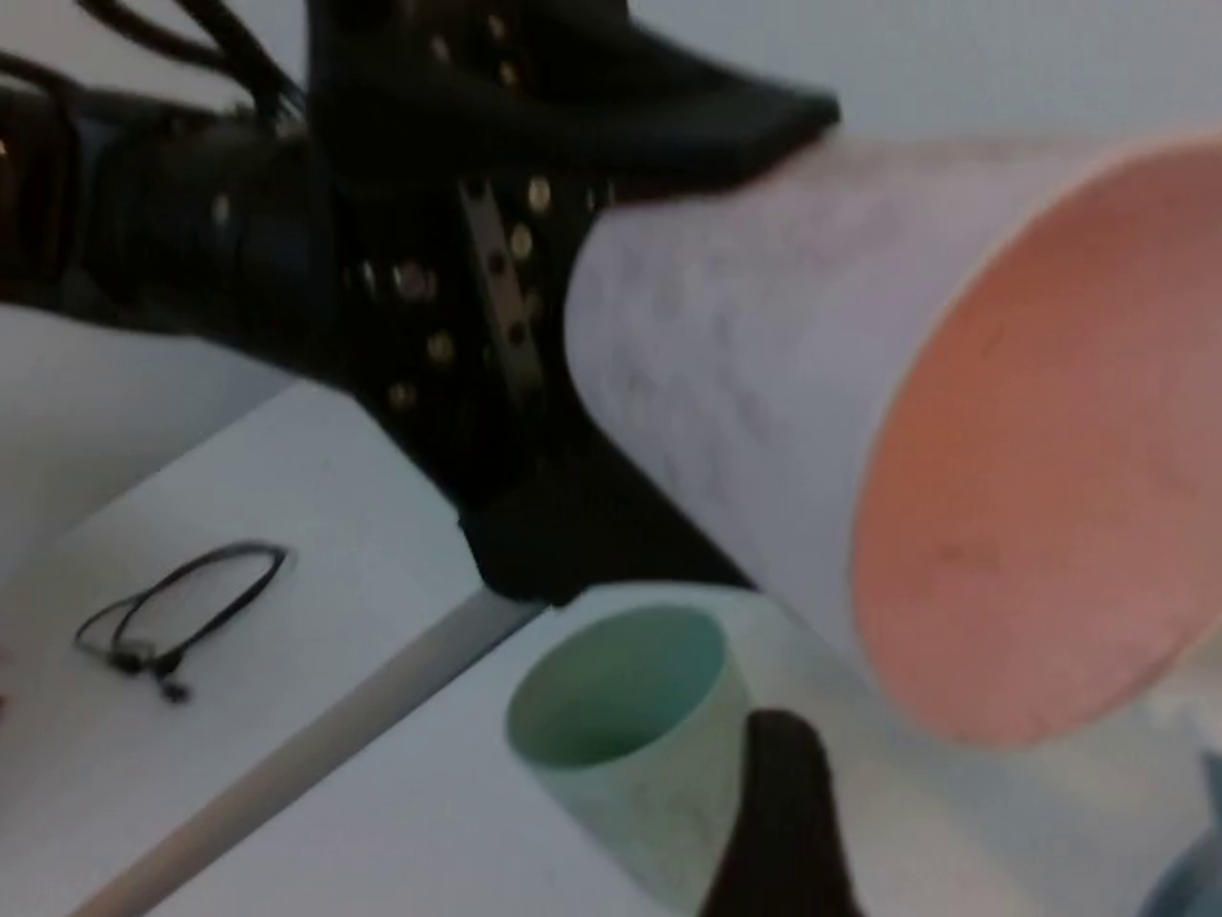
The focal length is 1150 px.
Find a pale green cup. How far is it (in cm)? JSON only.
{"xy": [631, 715], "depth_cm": 41.5}
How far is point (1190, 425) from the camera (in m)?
0.152
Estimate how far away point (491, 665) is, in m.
0.582
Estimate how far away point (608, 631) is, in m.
0.407
